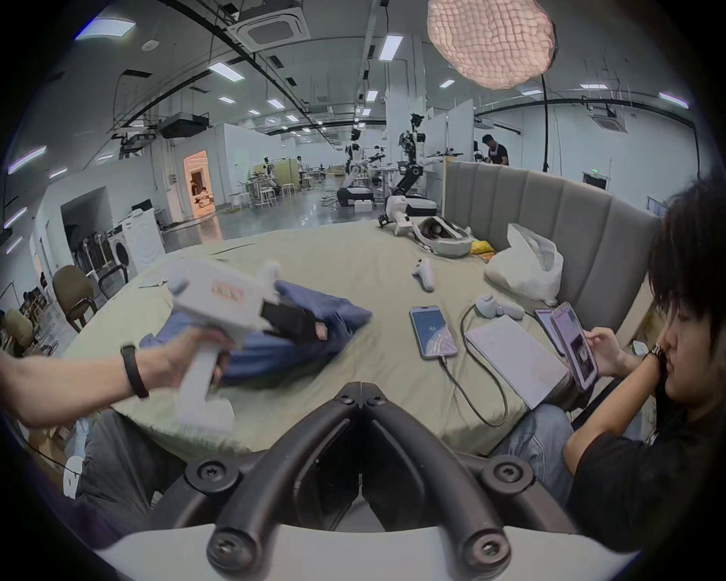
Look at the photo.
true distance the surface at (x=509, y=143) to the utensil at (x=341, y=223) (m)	not in view
closer to viewer the surface at (x=321, y=167) vs the surface at (x=472, y=408)	surface at (x=472, y=408)
sensor-to-white plastic bag distance (m)	0.51
